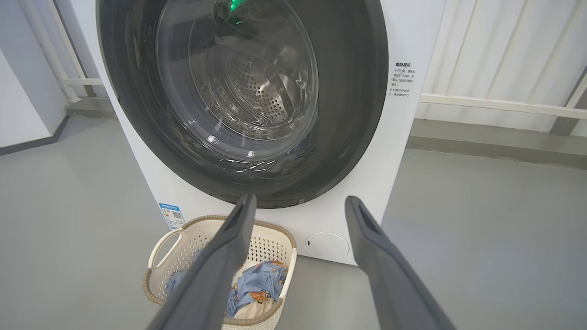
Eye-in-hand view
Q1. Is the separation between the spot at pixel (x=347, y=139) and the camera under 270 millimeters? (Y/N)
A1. N

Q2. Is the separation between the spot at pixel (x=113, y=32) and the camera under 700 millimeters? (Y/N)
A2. Y

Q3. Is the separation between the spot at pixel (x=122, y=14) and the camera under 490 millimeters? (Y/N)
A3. Y

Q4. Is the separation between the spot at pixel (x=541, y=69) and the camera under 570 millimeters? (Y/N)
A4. N

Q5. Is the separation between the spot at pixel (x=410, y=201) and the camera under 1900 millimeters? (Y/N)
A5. Y

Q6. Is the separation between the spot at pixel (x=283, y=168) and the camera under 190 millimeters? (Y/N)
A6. N

